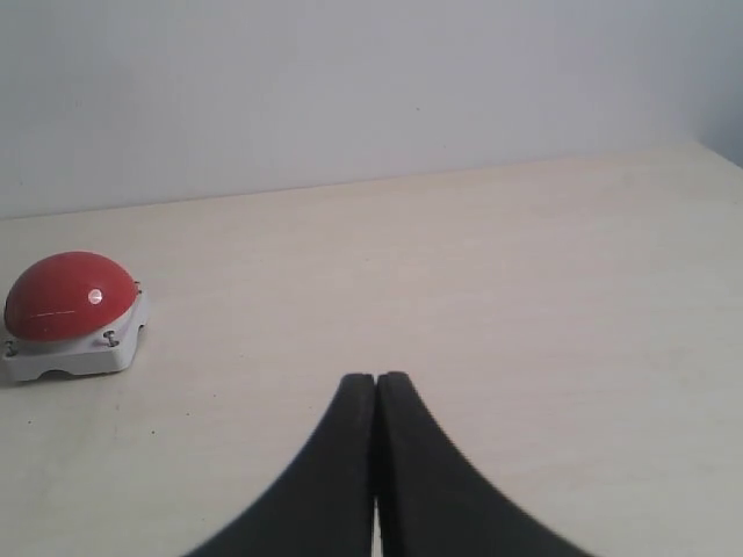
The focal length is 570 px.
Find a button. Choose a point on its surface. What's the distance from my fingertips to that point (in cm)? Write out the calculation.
Where the fingertips would meet: pixel (377, 417), depth ≈ 12.0 cm
Button: pixel (65, 295), depth ≈ 41.0 cm
Forward = object depth - fingertip depth = 41.0 - 12.0 = 29.0 cm
Right of the fingertips ≈ -21.7 cm
Down from the fingertips ≈ -0.6 cm
Distance = √(forward² + right² + down²) = √(29.0² + (-21.7)² + (-0.6)²) = 36.2 cm
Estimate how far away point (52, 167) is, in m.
0.643
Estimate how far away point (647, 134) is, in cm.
67.6
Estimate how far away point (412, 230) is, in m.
0.571
